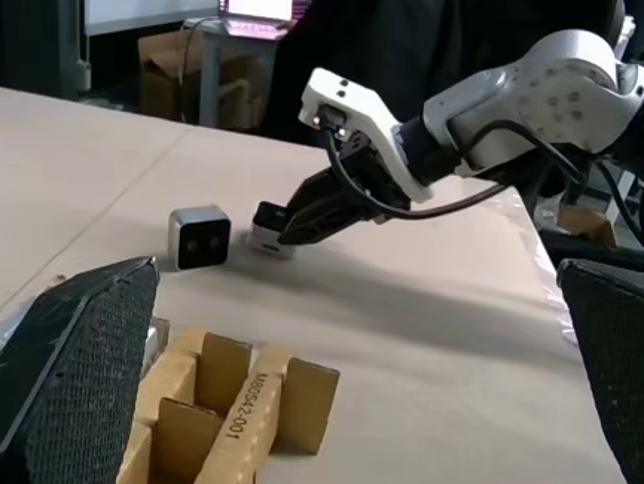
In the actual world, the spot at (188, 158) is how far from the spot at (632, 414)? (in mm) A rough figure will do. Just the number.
573
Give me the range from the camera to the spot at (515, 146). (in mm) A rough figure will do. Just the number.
365
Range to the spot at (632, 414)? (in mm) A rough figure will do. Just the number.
82
